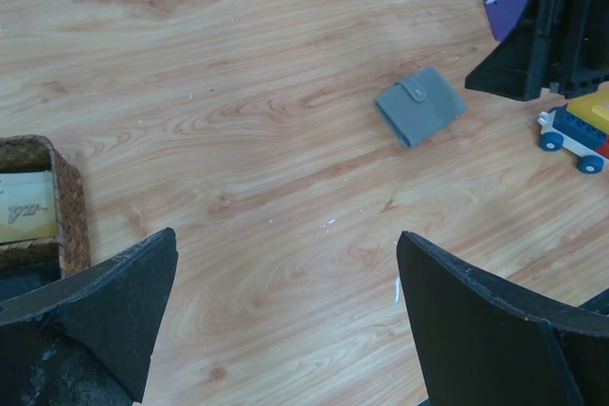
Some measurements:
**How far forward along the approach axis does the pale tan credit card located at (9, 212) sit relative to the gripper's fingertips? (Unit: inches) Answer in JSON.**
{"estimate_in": 5.1}

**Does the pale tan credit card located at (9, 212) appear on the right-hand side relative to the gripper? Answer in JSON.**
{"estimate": false}

